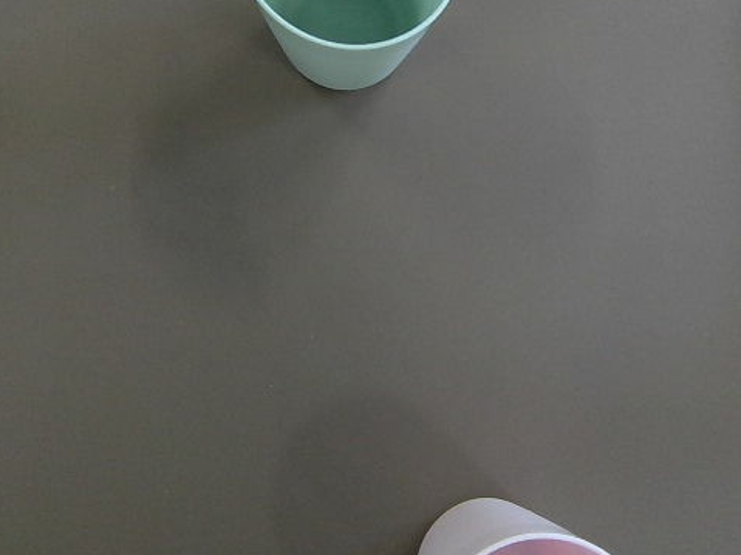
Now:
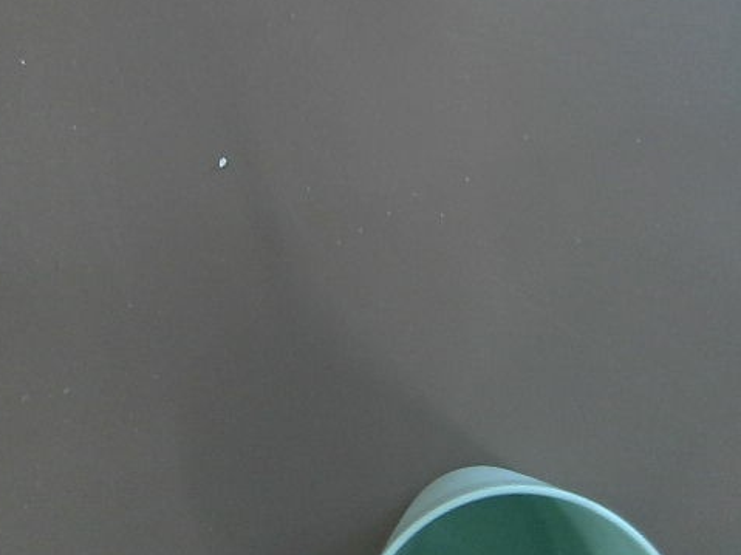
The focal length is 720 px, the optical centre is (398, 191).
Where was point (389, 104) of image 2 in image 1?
out of view
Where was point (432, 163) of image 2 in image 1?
out of view
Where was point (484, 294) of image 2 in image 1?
out of view
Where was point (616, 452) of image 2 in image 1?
out of view
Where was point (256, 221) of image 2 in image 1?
out of view
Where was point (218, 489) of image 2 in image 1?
out of view
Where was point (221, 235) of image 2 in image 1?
out of view
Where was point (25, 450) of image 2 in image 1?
out of view
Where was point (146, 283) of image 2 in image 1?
out of view
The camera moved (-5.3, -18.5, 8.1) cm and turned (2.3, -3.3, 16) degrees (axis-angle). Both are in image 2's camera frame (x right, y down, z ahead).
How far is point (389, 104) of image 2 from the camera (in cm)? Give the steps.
In image 1: out of view, so can't triangulate
Estimated depth ≈ 28.0 cm
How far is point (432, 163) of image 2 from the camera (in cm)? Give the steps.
In image 1: out of view, so can't triangulate
Estimated depth ≈ 27.5 cm
